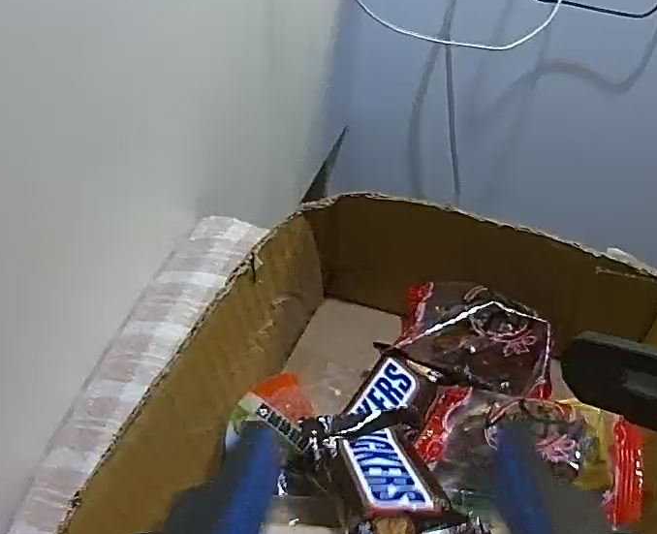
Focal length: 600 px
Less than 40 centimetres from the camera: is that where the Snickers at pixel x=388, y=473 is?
Yes
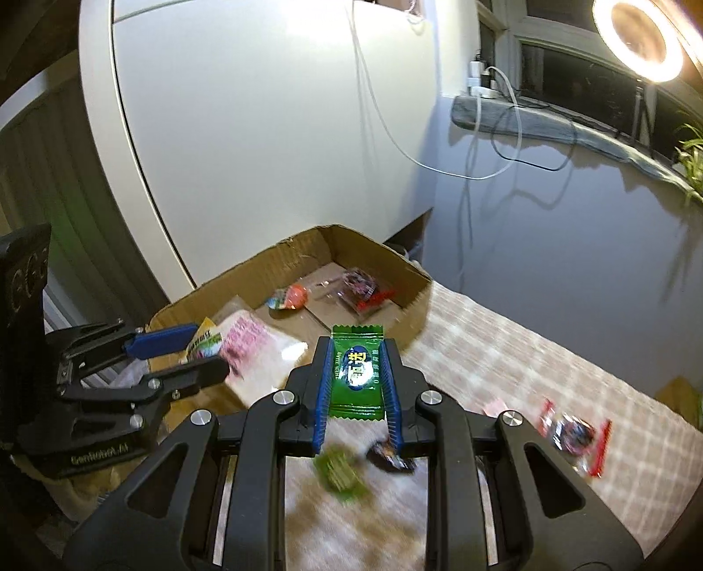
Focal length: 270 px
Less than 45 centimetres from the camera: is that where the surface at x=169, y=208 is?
Yes
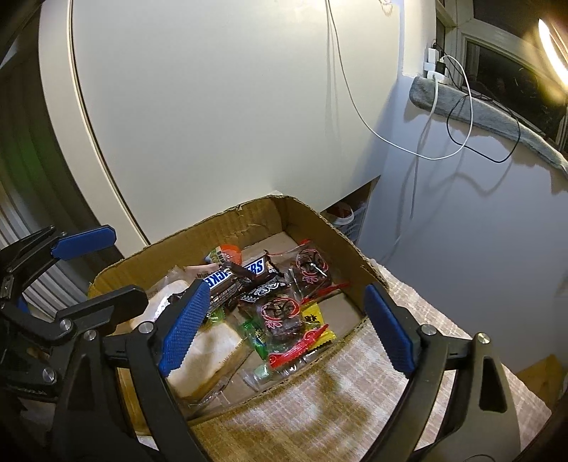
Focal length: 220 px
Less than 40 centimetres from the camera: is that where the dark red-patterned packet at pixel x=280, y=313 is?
Yes
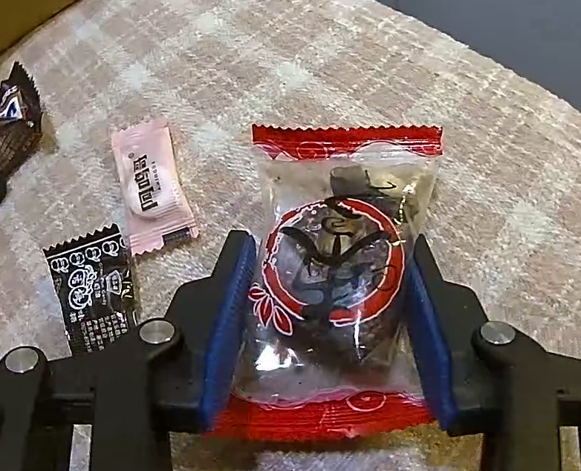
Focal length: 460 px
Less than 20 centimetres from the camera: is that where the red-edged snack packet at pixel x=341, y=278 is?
Yes
